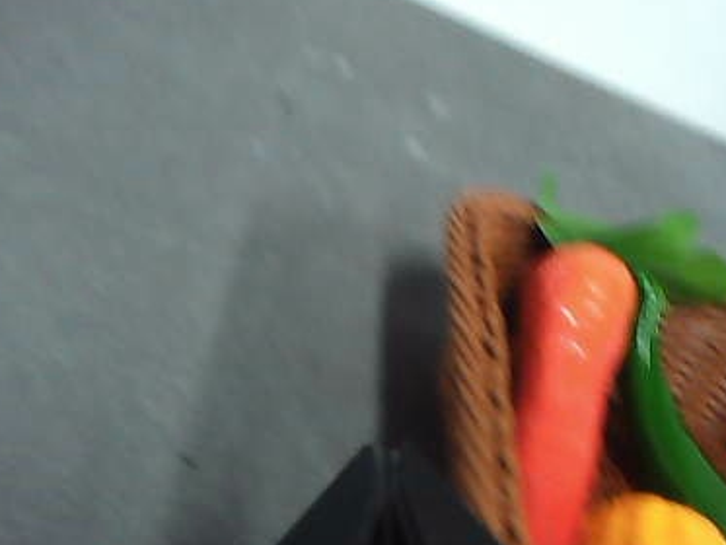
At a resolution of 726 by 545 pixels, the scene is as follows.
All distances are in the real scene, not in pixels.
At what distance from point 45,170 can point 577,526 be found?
0.232m

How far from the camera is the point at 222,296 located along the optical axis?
331 mm

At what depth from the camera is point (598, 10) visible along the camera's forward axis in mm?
735

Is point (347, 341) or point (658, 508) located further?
point (347, 341)

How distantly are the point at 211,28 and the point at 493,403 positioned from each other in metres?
0.336

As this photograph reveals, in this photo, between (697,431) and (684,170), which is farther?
(684,170)

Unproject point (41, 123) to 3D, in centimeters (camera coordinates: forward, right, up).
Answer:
(36.4, -13.0, 6.1)

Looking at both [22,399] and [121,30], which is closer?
[22,399]

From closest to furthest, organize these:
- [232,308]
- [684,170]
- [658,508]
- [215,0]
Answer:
1. [658,508]
2. [232,308]
3. [215,0]
4. [684,170]

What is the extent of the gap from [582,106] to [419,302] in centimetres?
37.9

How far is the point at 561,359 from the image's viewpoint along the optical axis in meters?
0.292

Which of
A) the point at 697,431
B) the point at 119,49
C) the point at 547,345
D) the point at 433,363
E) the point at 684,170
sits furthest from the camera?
the point at 684,170

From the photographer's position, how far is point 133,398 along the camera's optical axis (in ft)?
0.908

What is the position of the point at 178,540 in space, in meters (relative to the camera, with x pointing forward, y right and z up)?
(0.246, -0.050, -0.073)

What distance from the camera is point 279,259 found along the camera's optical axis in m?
0.363

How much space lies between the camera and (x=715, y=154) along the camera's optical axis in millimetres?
750

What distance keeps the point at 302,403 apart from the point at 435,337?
0.269 ft

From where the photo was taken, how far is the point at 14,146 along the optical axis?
0.345 meters

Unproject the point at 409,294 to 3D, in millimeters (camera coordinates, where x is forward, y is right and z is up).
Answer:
(385, 20, -10)

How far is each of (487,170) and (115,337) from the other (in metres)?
0.288

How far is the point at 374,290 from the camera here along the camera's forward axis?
1.231ft

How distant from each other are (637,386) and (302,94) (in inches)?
10.07

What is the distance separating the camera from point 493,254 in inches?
13.15
